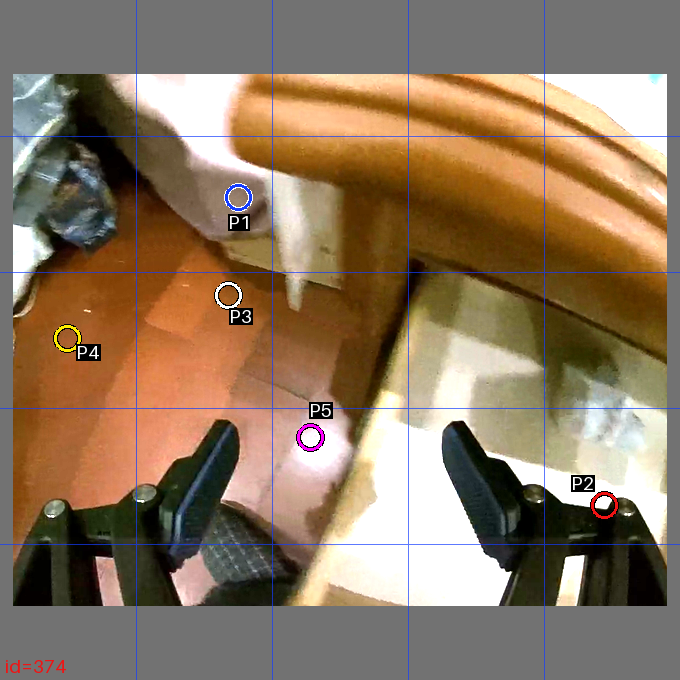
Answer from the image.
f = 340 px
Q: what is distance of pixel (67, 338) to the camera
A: 575 mm
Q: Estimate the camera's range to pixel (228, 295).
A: 599 mm
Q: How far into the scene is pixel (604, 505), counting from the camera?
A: 206 mm
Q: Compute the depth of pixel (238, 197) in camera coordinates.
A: 416 mm
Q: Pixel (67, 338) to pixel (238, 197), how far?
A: 527 mm
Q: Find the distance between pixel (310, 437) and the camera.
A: 513 mm
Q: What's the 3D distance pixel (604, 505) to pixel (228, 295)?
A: 630 mm
